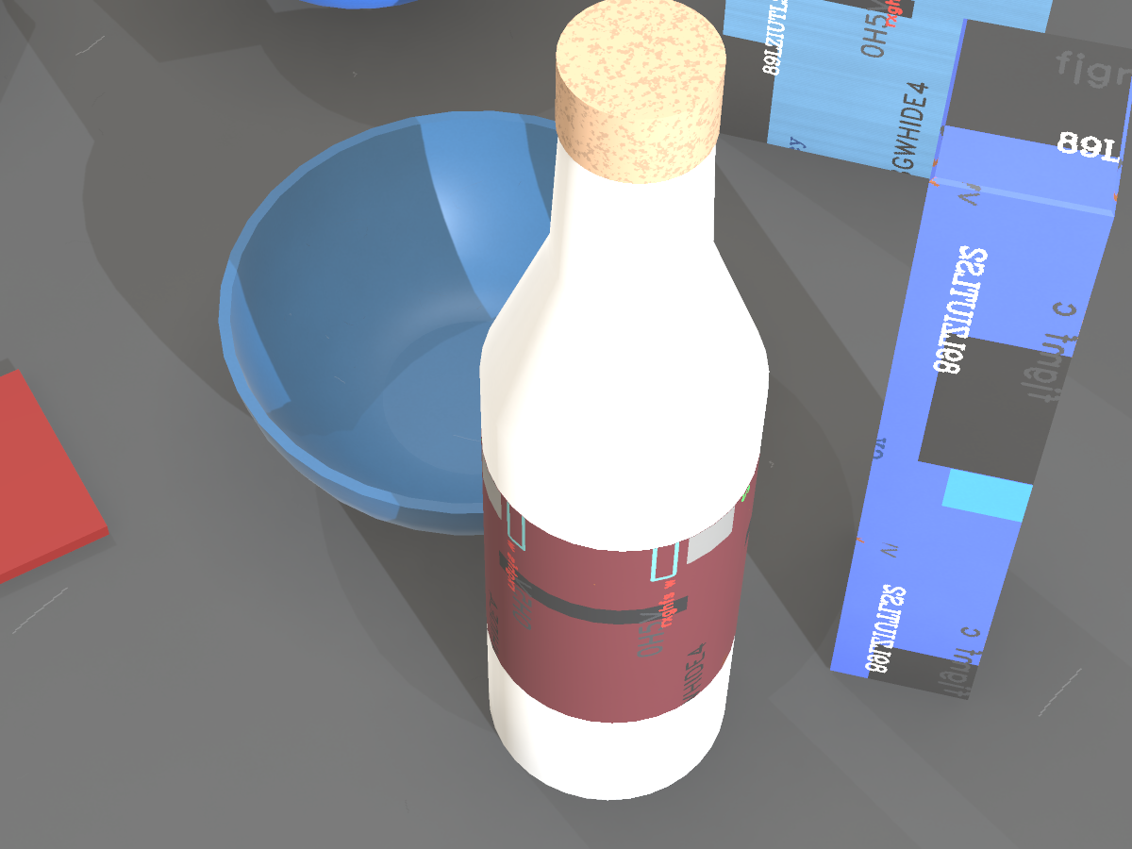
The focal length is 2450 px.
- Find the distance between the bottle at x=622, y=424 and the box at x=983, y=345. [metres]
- 0.08 m
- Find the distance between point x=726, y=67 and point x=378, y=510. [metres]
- 0.18 m
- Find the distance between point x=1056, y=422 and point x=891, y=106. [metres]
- 0.10 m
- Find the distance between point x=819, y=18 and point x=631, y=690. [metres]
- 0.22 m
